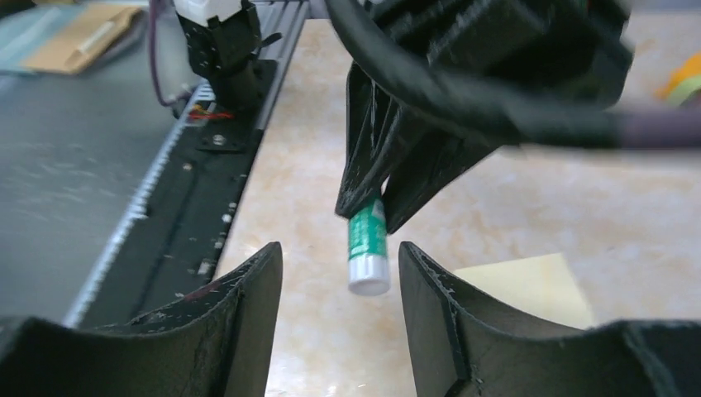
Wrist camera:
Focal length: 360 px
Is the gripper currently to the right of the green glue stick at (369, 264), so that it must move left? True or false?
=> False
